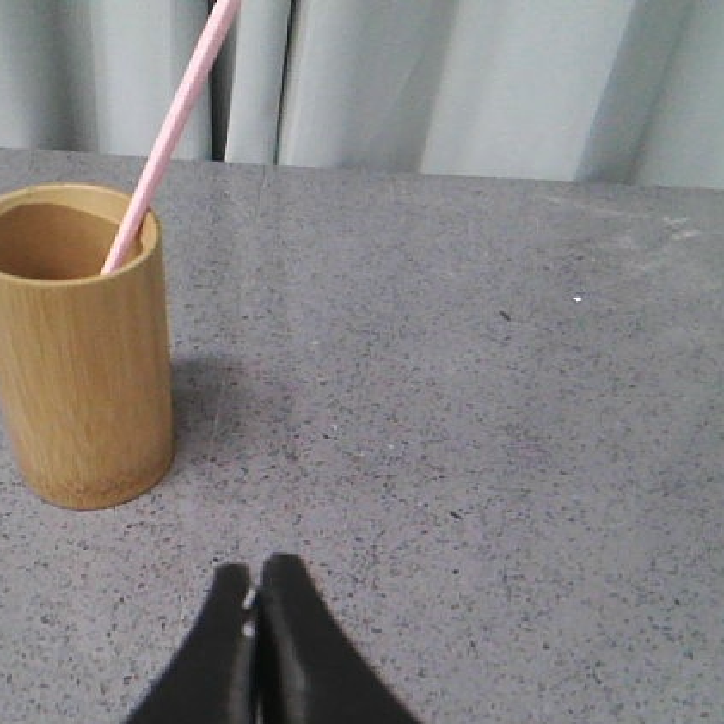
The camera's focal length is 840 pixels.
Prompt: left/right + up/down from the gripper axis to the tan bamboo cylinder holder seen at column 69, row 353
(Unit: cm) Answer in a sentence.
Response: To line the gripper up with the tan bamboo cylinder holder seen at column 69, row 353 in its own frame, it should move 7.8 cm left and 3.2 cm down.

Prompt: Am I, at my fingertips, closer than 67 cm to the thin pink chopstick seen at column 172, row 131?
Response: Yes

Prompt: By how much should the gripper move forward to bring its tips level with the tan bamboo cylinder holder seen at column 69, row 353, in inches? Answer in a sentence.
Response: The axial distance from the jaws to the tan bamboo cylinder holder seen at column 69, row 353 is 8.7 in.

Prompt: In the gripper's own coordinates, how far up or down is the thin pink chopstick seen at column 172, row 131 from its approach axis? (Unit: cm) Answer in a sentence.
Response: For the arm to point straight at the thin pink chopstick seen at column 172, row 131, its up/down shift in the end effector's frame is 4.9 cm up.

